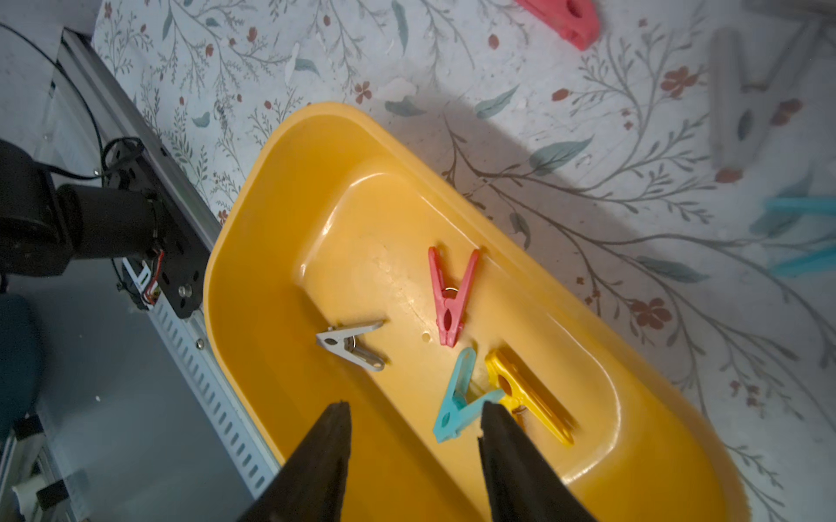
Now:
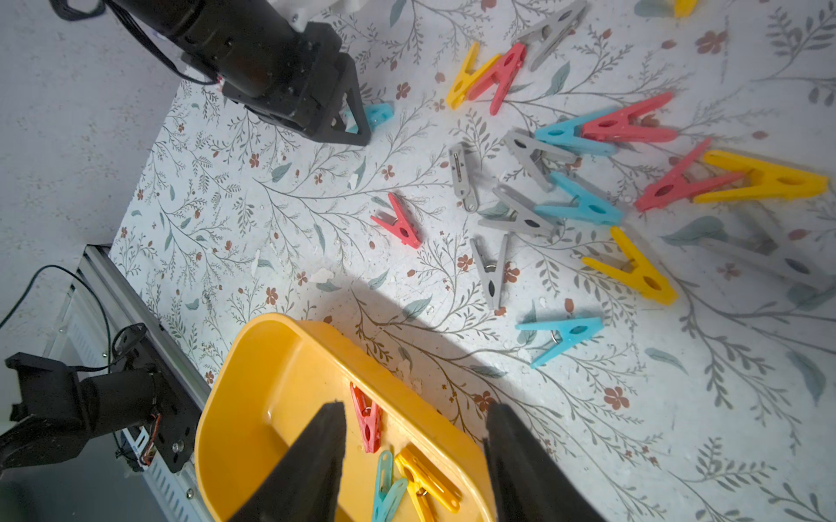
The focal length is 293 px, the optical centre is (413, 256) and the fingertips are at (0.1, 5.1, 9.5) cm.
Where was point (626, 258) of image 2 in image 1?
out of view
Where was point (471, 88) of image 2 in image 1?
out of view
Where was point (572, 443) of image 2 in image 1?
[802, 401]
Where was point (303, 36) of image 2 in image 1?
out of view
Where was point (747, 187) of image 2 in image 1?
out of view
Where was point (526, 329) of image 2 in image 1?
[781, 208]
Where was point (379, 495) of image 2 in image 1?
[452, 400]
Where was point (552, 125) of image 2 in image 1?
out of view
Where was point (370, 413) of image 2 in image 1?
[455, 295]
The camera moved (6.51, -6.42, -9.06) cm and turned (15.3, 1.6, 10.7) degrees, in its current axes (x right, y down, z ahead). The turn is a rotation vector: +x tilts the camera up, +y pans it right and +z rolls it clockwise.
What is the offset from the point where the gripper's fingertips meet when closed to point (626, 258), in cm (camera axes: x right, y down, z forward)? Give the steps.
Same point in image 1: out of view, so can't triangulate
Estimated depth ≈ 20.7 cm
Right of the camera = (x - centre x) × depth / focal length = (626 - 413) × 20.7 / 293 = 15.0 cm
Down from the camera = (y - centre y) × depth / focal length = (258 - 256) × 20.7 / 293 = 0.1 cm
From the fingertips = (right, down, depth) - fingertips = (15.0, 0.1, 20.7) - (0.1, 5.1, 9.5) = (14.9, -5.0, 11.2) cm
Is that point where the fingertips would close? no
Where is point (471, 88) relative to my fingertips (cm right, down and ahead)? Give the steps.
Same point in image 1: out of view, so can't triangulate
Estimated depth ≈ 25.5 cm
Right of the camera ≈ 5.0 cm
Down from the camera ≈ -13.6 cm
From the fingertips = (right, down, depth) - fingertips = (5.0, -13.6, 25.5) - (0.1, 5.1, 9.5) = (4.9, -18.7, 16.0) cm
Is that point where the fingertips would close? no
